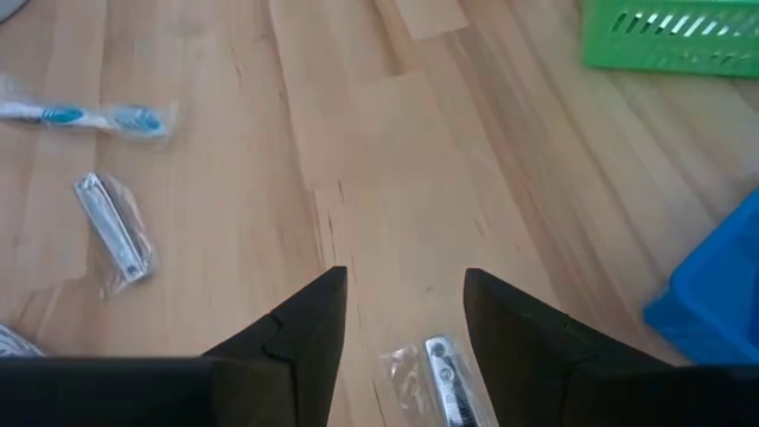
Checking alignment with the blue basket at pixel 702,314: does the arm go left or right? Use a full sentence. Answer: For alignment with the blue basket at pixel 702,314, the direction of travel is right.
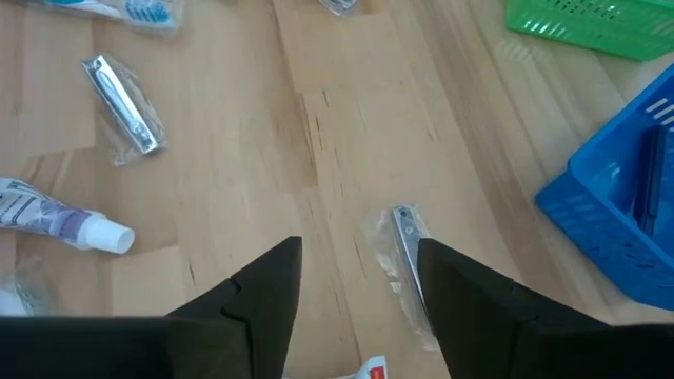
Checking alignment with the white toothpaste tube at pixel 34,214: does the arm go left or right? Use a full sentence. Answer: For alignment with the white toothpaste tube at pixel 34,214, the direction of travel is left.
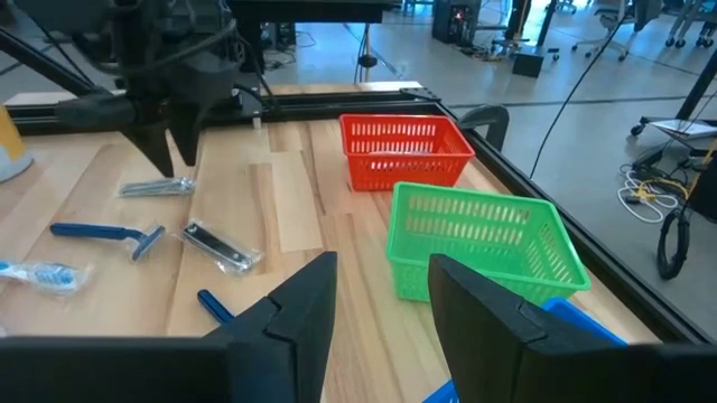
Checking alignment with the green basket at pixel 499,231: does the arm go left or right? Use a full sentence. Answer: For alignment with the green basket at pixel 499,231, the direction of travel is right.
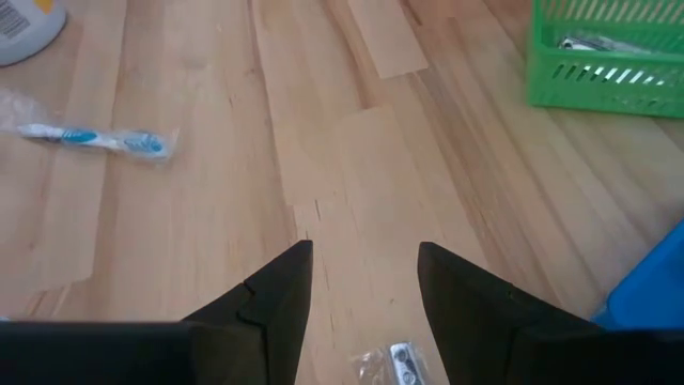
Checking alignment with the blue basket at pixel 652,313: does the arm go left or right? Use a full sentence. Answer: For alignment with the blue basket at pixel 652,313, the direction of travel is right.
